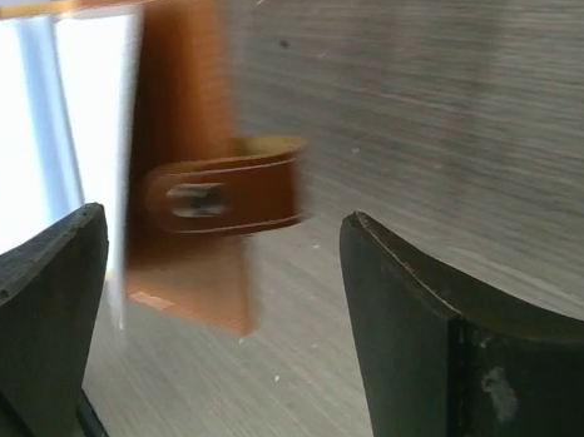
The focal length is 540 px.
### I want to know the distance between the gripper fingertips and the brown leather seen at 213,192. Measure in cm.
0.9

